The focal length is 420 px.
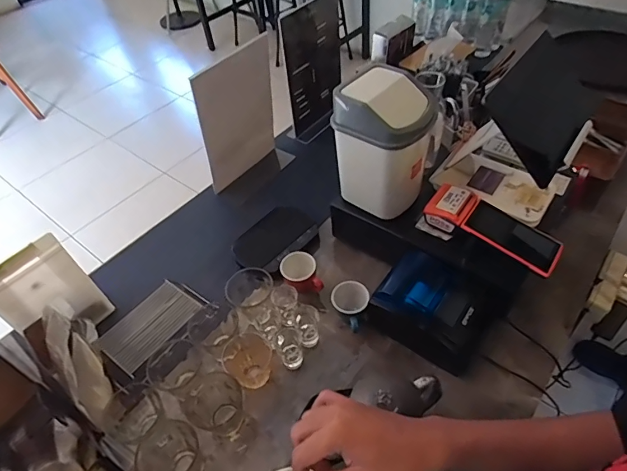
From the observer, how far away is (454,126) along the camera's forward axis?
0.833 meters

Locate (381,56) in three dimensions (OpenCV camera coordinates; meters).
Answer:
(0.183, -0.477, 1.129)

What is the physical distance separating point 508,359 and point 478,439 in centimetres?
32.0

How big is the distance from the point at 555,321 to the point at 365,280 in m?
0.343

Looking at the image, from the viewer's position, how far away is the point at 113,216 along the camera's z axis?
92.39 inches

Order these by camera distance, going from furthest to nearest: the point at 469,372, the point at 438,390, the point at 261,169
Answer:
the point at 261,169
the point at 469,372
the point at 438,390

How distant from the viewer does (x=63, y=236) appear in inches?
92.34

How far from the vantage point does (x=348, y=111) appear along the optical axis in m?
0.635

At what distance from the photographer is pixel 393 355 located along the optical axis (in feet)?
2.296

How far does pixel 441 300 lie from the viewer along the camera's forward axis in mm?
668

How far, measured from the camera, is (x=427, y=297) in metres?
0.681

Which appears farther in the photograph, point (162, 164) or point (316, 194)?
point (162, 164)

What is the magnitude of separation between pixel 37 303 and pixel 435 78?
76.6 cm

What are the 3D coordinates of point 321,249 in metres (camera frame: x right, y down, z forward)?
(0.017, 0.028, 0.878)

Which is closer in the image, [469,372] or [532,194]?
[469,372]

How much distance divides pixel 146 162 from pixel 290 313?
216.3 centimetres

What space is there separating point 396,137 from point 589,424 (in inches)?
16.15

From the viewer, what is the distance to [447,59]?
2.862 ft

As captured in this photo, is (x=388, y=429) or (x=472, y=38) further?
(x=472, y=38)

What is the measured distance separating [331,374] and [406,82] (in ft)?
1.575

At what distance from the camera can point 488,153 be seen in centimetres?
81.9

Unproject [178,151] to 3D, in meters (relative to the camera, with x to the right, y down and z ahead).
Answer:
(-0.830, -0.521, 2.658)

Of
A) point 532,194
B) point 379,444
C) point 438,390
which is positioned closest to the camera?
point 379,444
